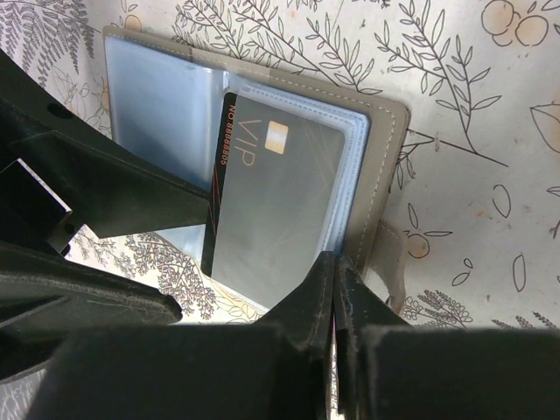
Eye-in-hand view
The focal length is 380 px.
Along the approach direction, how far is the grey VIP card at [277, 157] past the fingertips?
roughly 28 millimetres

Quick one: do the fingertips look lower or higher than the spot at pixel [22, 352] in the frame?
higher

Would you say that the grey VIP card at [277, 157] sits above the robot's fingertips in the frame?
yes

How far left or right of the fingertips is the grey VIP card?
22 millimetres to the left

